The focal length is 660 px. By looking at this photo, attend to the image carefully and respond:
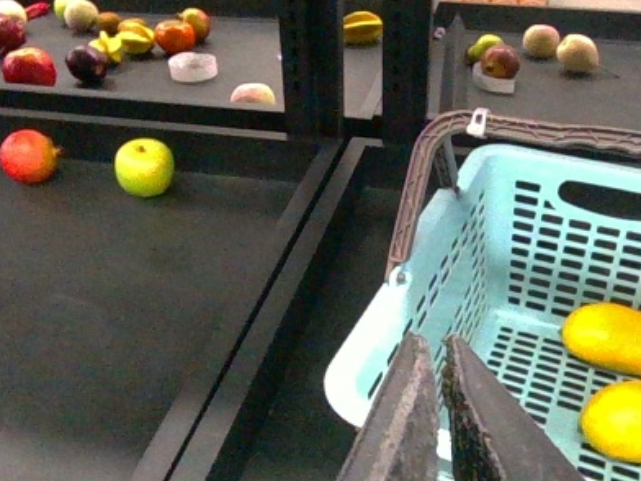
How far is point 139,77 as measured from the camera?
1.375m

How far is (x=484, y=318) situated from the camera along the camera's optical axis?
2.286ft

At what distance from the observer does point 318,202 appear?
825mm

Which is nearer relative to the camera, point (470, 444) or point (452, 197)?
point (470, 444)

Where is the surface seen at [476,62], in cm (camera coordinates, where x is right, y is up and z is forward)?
(34.1, 38.7, 139.2)

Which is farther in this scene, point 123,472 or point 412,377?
point 123,472

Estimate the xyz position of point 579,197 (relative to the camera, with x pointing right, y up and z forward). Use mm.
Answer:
(254, 42, 622)

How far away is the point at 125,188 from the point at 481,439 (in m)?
0.965

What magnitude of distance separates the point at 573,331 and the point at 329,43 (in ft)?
1.633

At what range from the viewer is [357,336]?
430 mm

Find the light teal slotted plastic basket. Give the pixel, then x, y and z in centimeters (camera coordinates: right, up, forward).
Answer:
(497, 244), at (18.7, -0.4, 67.9)

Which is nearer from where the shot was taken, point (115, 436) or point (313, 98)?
point (115, 436)

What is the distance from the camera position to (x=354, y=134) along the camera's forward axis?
1.014 meters

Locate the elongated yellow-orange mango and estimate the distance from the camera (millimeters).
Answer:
(628, 341), 601 millimeters

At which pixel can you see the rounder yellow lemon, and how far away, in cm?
(632, 419), 53.2 cm

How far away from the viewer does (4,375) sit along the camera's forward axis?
0.666 metres

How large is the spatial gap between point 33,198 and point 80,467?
1.718 feet

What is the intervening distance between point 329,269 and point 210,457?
1.047 feet

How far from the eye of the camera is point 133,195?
0.967 metres

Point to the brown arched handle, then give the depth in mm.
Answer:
(628, 148), 393 mm

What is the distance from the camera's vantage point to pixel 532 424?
74 mm
